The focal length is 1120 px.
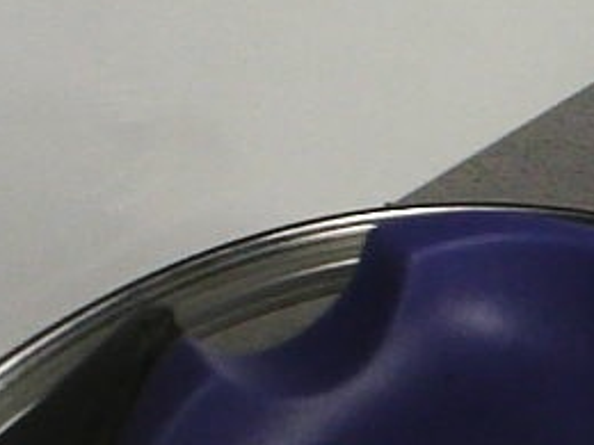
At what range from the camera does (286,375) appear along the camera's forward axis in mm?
109

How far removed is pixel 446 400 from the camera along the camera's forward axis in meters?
0.10

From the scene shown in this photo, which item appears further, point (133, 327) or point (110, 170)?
point (110, 170)

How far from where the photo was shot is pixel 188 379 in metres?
0.11

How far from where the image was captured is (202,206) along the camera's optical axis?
0.44 metres

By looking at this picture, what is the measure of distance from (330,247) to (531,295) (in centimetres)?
9.8

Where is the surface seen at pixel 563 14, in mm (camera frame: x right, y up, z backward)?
(139, 109, -576)

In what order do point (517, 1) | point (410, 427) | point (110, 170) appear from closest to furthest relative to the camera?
1. point (410, 427)
2. point (110, 170)
3. point (517, 1)

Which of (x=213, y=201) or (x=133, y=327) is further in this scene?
(x=213, y=201)

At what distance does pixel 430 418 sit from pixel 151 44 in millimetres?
299

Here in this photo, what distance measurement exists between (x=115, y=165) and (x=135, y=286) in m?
0.20

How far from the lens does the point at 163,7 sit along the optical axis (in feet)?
1.25

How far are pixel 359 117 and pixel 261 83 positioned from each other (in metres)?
0.07

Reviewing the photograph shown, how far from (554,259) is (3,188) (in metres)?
0.29

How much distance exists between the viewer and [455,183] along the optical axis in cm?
55.2

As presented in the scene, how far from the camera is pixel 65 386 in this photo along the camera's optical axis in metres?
0.10

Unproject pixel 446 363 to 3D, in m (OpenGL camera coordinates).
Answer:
(0.014, -0.013, -0.107)

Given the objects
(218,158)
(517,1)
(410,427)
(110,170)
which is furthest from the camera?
(517,1)

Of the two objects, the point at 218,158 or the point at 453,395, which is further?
the point at 218,158

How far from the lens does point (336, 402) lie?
10.5cm

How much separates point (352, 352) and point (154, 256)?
334 millimetres

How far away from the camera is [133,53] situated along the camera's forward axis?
0.38m

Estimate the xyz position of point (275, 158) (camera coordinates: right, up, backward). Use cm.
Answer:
(-0.9, 2.6, -46.0)
